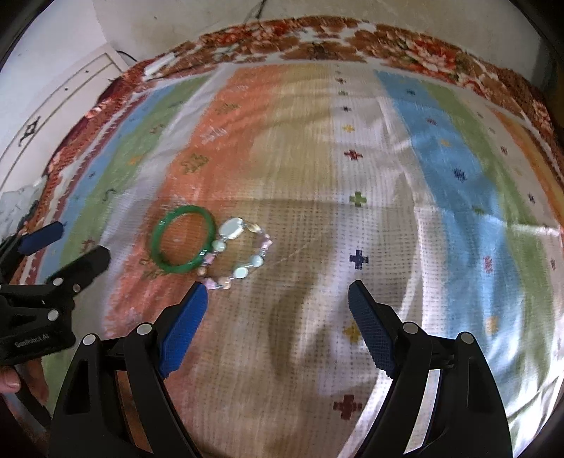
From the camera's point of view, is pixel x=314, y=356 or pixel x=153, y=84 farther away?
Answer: pixel x=153, y=84
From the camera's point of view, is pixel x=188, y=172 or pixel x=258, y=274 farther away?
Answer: pixel x=188, y=172
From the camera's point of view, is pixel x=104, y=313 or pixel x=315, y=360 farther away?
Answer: pixel x=104, y=313
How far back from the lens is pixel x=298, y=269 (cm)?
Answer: 16.6
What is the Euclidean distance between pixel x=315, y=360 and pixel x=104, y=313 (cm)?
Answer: 21.3
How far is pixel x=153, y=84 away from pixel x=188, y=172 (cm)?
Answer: 57.3
